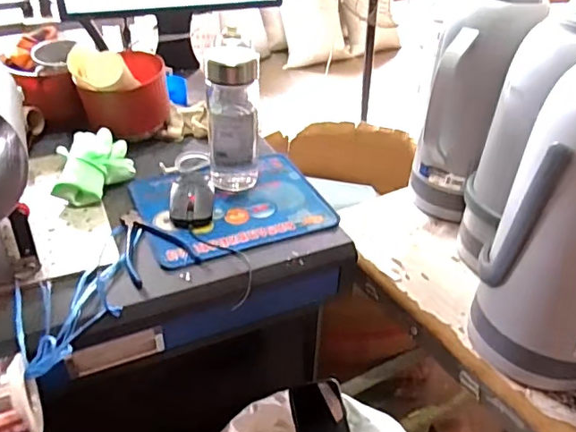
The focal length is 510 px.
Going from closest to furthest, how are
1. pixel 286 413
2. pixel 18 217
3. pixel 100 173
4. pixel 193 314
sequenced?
pixel 18 217 → pixel 193 314 → pixel 100 173 → pixel 286 413

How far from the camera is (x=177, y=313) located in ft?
2.04

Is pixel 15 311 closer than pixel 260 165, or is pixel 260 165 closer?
pixel 15 311

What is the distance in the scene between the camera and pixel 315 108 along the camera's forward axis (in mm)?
2900

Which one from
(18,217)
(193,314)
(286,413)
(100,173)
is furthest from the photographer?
(286,413)

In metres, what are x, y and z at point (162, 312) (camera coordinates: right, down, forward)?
(-0.149, 0.115, 0.610)

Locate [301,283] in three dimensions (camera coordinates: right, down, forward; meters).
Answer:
(0.019, 0.090, 0.690)

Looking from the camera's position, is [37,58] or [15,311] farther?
[37,58]

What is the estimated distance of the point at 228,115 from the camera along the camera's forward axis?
2.419ft

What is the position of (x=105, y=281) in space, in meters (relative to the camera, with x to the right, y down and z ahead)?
(-0.215, 0.077, 0.606)

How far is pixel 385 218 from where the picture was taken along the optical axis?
0.87 metres

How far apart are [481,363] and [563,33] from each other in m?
0.41

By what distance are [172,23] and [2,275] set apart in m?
0.68

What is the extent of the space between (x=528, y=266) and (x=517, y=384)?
6.11 inches

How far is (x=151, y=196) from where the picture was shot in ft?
2.52

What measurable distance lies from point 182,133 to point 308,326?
1.401ft

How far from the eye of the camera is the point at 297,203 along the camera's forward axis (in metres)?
0.76

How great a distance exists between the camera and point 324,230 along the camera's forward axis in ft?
2.34

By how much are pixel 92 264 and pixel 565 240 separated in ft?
1.74

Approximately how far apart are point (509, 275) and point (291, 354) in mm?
534

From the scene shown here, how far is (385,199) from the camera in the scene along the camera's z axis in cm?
91.7

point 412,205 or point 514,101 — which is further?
point 412,205

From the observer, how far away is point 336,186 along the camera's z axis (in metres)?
1.56
